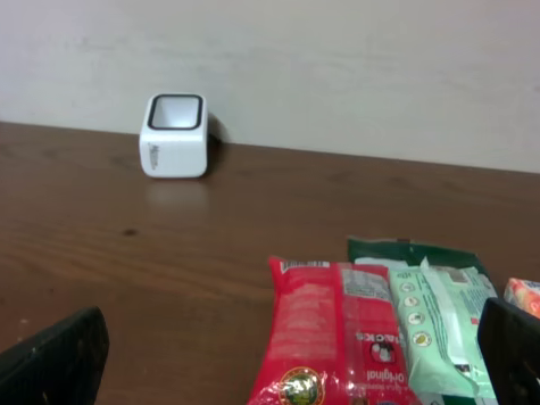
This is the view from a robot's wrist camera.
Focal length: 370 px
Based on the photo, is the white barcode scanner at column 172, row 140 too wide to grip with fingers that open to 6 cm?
Yep

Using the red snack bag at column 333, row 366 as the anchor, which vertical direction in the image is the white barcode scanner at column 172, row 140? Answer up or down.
Up

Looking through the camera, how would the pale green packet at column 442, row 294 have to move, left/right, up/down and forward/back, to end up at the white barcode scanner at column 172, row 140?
Left 27.4 cm / up 15.3 cm / forward 18.6 cm

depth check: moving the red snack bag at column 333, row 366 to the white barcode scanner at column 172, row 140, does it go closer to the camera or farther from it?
Farther

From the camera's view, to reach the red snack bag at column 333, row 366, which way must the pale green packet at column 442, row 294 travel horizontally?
Left

